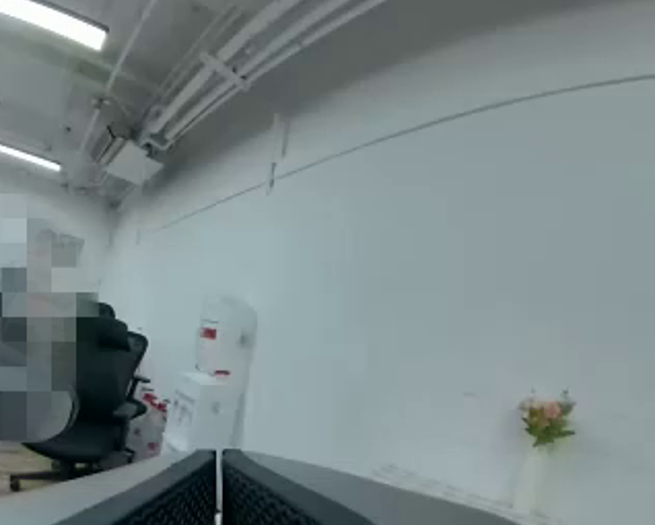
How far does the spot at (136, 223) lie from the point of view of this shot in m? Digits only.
4.13

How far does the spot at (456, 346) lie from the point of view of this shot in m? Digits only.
1.08

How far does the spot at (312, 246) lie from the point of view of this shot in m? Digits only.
1.68

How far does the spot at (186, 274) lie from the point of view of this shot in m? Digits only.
2.55

